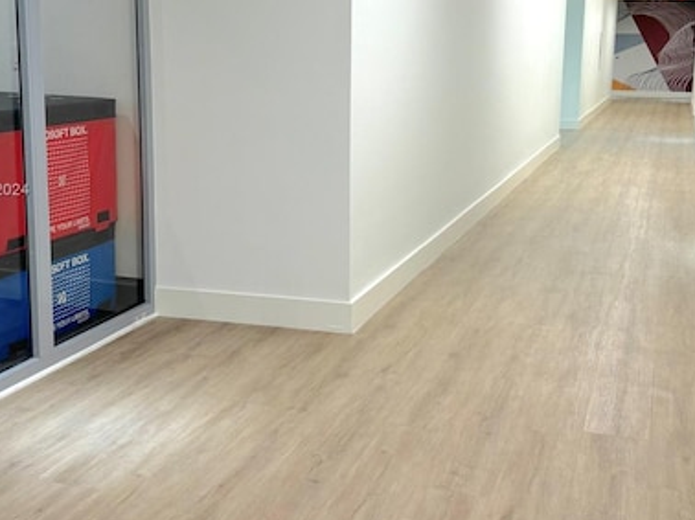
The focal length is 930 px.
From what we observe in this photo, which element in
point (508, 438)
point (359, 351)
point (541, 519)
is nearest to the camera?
point (541, 519)

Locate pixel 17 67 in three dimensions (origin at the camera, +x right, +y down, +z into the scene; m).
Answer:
(-1.47, -0.86, 4.13)

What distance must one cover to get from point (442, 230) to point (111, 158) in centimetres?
273

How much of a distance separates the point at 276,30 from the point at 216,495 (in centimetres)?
249

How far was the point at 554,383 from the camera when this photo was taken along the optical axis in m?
4.36

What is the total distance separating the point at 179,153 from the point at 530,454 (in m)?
2.59

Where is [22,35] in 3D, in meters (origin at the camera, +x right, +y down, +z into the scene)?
(-1.43, -0.99, 4.09)

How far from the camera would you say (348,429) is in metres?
3.87

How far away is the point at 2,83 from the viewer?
4.10m

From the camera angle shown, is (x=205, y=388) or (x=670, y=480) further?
(x=205, y=388)

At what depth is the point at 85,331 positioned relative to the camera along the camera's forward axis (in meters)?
4.81

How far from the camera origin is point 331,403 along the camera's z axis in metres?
4.13

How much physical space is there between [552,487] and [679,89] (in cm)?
2338

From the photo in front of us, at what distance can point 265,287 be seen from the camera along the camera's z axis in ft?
17.0

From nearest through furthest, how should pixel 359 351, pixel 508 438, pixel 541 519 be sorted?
pixel 541 519
pixel 508 438
pixel 359 351

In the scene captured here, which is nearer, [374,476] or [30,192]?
[374,476]

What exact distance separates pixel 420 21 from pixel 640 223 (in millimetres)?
3269

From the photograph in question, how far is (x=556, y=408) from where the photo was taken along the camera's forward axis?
4071 mm

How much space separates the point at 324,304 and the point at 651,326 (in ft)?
6.06

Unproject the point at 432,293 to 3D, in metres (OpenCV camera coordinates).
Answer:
(0.54, 0.21, 5.85)

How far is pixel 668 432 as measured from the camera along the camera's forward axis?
12.5 ft

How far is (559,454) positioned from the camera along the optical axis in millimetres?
3635
